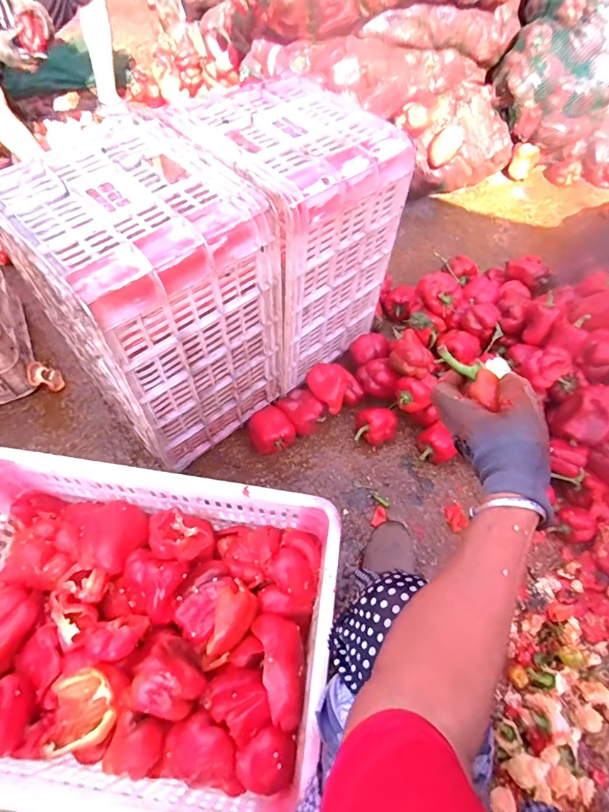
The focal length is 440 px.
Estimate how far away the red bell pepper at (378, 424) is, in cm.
96.7
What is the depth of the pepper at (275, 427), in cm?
95.0
